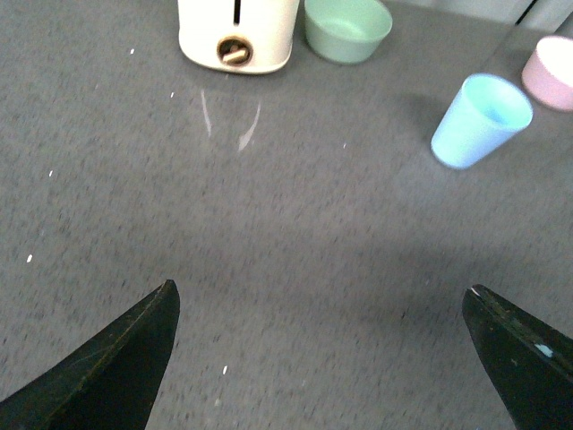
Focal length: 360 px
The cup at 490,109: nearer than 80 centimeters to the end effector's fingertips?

yes

